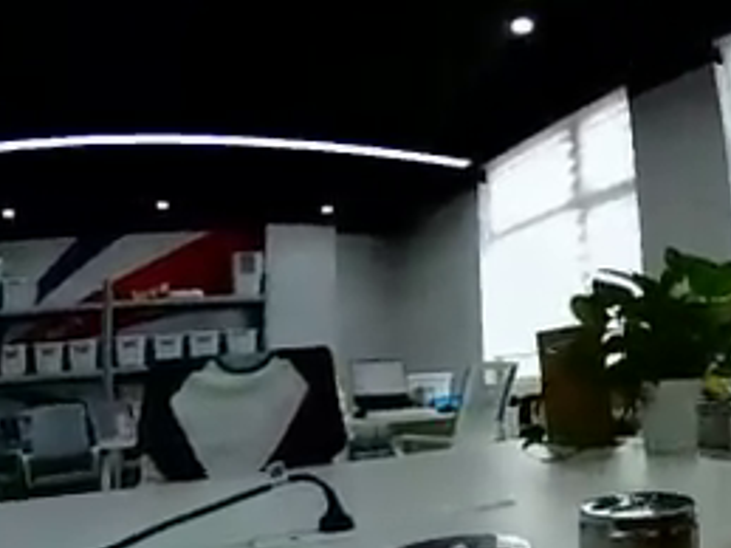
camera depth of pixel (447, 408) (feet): 10.9
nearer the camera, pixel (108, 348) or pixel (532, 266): pixel (532, 266)
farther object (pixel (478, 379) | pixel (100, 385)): pixel (100, 385)
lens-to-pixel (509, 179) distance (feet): 14.3
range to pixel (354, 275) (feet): 18.6
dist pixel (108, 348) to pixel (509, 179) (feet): 11.2
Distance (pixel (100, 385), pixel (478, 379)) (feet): 11.1
